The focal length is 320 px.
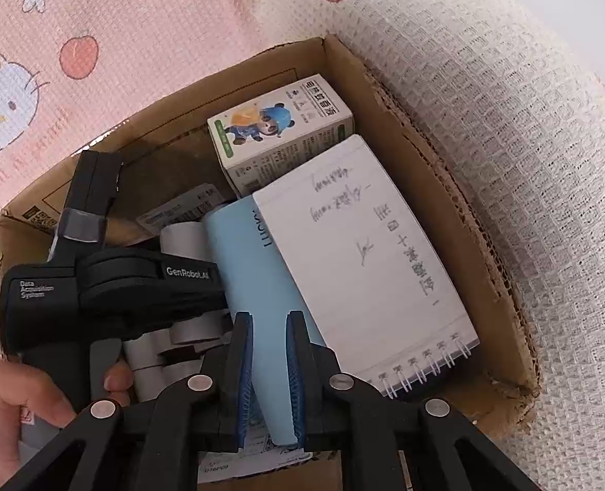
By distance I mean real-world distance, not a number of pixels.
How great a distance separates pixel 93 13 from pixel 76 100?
0.457ft

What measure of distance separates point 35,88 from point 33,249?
0.907ft

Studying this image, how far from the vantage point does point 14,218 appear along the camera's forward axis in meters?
0.181

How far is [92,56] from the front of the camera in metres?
0.292

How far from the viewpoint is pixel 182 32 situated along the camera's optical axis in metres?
0.323

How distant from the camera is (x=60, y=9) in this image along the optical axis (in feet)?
0.697

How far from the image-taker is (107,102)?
0.361 m

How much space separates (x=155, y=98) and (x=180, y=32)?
0.369ft

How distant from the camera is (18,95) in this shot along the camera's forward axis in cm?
26.9

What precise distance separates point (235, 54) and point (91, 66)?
0.207 meters

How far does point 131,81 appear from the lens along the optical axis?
1.156 feet

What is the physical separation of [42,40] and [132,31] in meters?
0.130

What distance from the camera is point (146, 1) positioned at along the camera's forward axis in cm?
26.5

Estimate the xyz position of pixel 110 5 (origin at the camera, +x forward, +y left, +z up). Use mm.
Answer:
(246, 226, 298)

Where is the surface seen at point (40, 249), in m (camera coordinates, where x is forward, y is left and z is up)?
(0.206, 0.228, -0.005)

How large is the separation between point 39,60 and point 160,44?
0.176 metres

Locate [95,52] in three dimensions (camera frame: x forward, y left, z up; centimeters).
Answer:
(29.0, 26.8, 25.8)

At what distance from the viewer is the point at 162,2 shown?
0.275m
